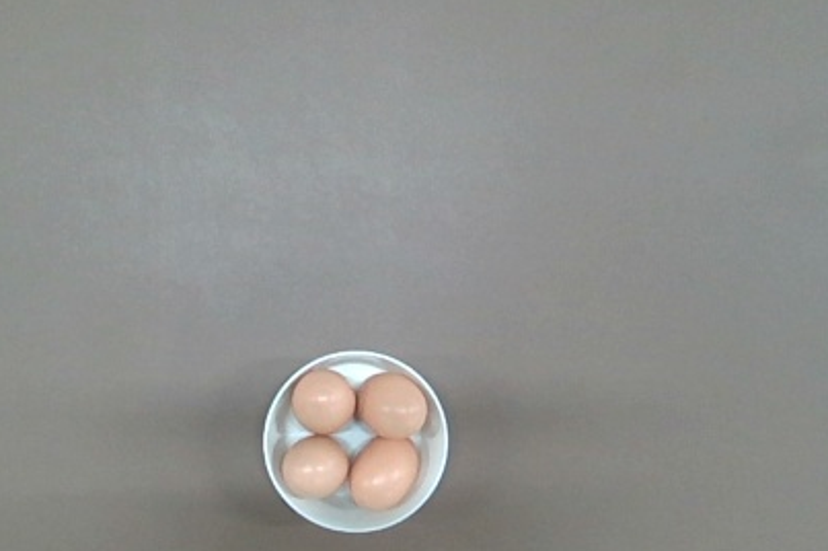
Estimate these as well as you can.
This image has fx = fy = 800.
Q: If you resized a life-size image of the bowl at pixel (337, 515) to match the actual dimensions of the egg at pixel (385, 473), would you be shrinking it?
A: yes
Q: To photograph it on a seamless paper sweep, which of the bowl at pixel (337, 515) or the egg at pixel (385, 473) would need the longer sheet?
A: the bowl
